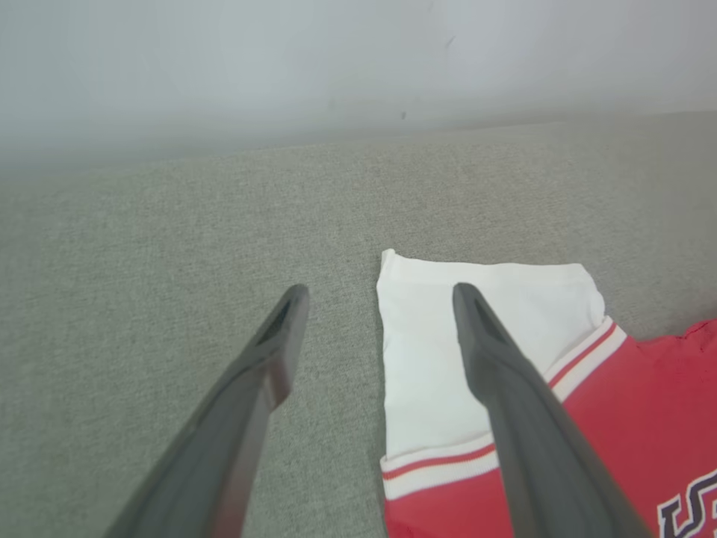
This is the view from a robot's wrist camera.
What margin of depth does point (431, 220) have over point (64, 269)? Roughly is fine. Tell me briefly. -> 5 centimeters behind.
What distance is point (193, 128) from the camera at? Roughly is fine. Tell me briefly. -> Point (193, 128) sits about 37 centimeters away.
Report the depth value at point (597, 433). Roughly is fine. Tell me briefly. -> Looks like 19 centimeters.
Check whether the distance from the camera to point (363, 177) exceeds 60 centimeters. Yes or no? -> No.
Depth reading at point (213, 39)? Roughly is fine. Tell me briefly. -> Estimated at 30 centimeters.
Along the viewing direction, how far away is point (558, 317)? Roughly is fine. Tell me briefly. -> Around 21 centimeters.
Distance from point (64, 269) to point (213, 39)? Roughly is fine. Tell me briefly. -> Roughly 22 centimeters.
